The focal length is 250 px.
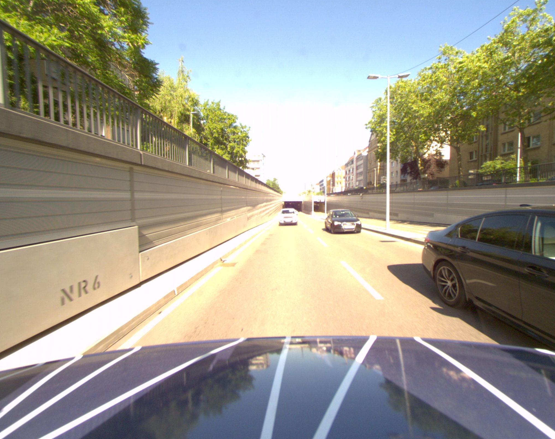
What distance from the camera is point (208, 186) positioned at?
28.7ft

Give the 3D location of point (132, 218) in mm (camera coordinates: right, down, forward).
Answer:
(-2585, -19, 4620)

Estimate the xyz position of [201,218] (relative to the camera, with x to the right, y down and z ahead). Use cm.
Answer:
(-241, -4, 809)

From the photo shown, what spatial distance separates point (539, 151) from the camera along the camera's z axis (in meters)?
26.5

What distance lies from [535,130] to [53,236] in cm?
4120

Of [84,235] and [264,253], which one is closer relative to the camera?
[84,235]

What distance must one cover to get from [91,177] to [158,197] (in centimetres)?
182

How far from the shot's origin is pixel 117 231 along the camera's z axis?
4243 mm

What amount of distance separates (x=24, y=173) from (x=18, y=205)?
35 centimetres

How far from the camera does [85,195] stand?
356 cm

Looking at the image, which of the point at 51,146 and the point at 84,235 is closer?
the point at 51,146

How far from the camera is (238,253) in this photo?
9.70m

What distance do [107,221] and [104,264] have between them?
0.65 metres

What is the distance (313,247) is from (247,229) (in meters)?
6.90

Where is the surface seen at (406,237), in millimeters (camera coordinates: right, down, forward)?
(5940, 809, 11256)

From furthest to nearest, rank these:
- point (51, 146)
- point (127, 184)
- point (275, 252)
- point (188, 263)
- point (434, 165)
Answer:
point (434, 165) → point (275, 252) → point (188, 263) → point (127, 184) → point (51, 146)

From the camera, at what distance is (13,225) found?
2680 mm

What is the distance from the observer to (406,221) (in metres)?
29.0

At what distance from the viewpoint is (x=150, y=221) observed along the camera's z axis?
205 inches

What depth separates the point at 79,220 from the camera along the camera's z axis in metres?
3.50

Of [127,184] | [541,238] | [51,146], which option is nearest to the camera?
[51,146]

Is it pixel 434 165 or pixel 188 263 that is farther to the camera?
pixel 434 165

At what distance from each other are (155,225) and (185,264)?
1.81 meters
